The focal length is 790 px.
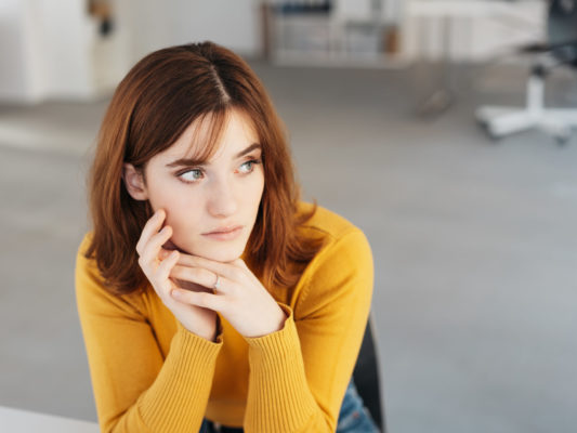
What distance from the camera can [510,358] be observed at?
2.50 metres

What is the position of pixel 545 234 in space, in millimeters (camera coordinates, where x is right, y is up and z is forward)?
(1128, -79, 3471)

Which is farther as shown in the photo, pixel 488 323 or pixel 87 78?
pixel 87 78

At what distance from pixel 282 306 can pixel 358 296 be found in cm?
16

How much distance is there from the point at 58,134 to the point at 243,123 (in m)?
4.51

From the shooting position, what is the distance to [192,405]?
43.6 inches

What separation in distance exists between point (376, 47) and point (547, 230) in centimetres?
452

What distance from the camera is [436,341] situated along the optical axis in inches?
103

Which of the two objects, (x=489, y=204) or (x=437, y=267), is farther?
(x=489, y=204)

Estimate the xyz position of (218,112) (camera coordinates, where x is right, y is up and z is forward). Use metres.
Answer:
(-0.09, 0.14, 1.04)

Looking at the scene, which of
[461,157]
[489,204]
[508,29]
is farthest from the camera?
[508,29]

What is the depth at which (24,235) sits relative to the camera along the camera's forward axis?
11.9 ft

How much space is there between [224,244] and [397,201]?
9.63 ft

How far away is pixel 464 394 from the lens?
2.34 meters

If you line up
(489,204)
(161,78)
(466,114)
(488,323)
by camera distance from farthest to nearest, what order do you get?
1. (466,114)
2. (489,204)
3. (488,323)
4. (161,78)

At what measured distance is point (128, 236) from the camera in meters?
1.23

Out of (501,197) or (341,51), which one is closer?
(501,197)

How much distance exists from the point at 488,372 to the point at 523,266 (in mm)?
821

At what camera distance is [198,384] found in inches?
43.6

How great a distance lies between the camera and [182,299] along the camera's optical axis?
1042mm

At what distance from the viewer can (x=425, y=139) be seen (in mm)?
5012

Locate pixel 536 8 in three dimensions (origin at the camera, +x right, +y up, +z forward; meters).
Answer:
(2.29, 1.93, 7.30)

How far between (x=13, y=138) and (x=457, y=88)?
3400 mm
